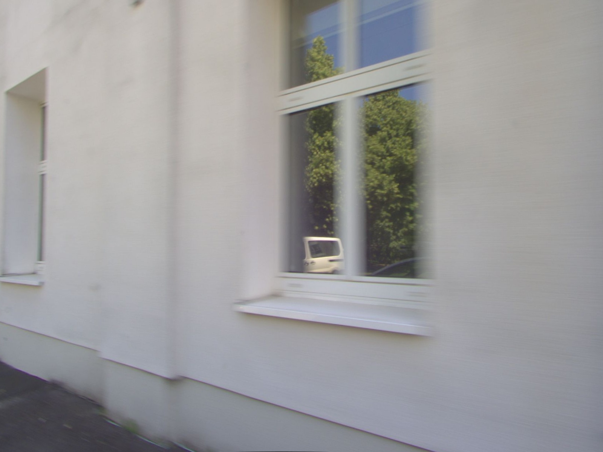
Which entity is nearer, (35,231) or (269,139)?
(269,139)

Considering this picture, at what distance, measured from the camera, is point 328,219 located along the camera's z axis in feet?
24.1

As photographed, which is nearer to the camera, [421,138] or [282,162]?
[282,162]

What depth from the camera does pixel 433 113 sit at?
2060 mm

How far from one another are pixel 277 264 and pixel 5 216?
4.00 m

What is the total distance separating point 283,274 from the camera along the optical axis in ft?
8.74

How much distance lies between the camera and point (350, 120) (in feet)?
8.06

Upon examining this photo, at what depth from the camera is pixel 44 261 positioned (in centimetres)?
464

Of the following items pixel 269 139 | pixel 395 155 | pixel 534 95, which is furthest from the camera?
pixel 395 155

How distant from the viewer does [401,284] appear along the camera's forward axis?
21.5ft

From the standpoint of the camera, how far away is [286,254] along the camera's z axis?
267cm

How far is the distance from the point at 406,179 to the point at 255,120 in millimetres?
4628

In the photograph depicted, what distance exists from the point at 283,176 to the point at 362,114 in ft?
2.27

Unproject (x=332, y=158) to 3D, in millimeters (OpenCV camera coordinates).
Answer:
(631, -1296, 7504)

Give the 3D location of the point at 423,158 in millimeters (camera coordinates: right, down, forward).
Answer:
(2218, -1184, 6892)

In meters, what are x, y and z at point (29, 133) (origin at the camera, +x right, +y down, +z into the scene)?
(-3.62, -1.18, 4.75)

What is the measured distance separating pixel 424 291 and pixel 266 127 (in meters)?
3.09

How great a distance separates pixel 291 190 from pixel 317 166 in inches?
171

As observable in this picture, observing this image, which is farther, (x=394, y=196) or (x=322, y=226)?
(x=322, y=226)

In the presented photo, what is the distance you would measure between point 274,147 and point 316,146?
12.8 feet

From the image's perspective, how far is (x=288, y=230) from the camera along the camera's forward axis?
266cm

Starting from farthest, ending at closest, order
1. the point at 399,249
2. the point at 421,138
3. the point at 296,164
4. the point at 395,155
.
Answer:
the point at 395,155 → the point at 399,249 → the point at 421,138 → the point at 296,164

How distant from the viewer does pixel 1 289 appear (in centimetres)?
435
